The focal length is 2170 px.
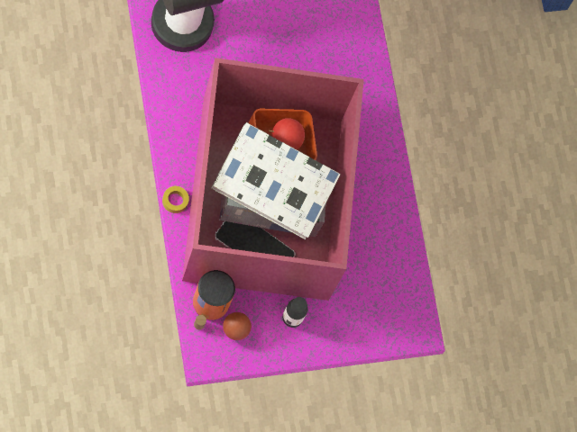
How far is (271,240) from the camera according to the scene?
441.5 centimetres

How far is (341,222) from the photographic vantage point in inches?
169.22

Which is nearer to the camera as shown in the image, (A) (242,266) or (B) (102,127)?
(A) (242,266)

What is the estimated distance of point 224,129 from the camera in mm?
4486

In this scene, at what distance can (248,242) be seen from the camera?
4407mm

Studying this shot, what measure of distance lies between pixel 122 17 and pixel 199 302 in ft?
4.23

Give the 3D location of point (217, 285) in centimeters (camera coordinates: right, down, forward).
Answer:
(-13.9, 13.7, 426.6)

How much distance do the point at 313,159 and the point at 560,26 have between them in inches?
56.66

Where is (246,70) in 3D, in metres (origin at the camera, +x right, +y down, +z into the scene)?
(-0.083, -0.289, 4.320)

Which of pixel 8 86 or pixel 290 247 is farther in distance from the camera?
pixel 8 86

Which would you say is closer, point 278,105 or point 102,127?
point 278,105

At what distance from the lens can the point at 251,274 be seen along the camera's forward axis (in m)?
4.29

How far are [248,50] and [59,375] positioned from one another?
38.98 inches

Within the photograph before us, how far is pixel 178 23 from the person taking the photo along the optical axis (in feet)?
14.64

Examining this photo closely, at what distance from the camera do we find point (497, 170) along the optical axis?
5.38 meters

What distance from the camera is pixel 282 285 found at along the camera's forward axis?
4338mm

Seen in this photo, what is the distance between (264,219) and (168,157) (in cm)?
27.4
